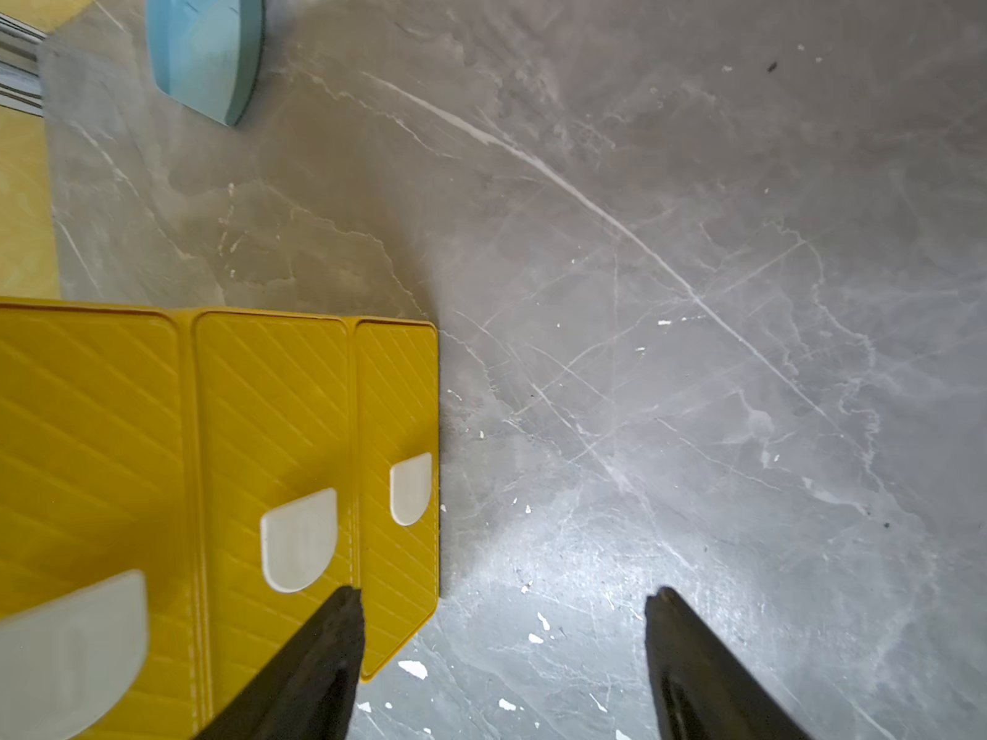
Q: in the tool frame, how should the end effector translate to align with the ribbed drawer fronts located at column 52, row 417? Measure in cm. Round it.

13 centimeters left; 2 centimeters up.

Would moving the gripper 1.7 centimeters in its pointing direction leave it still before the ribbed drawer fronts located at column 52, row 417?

Yes.

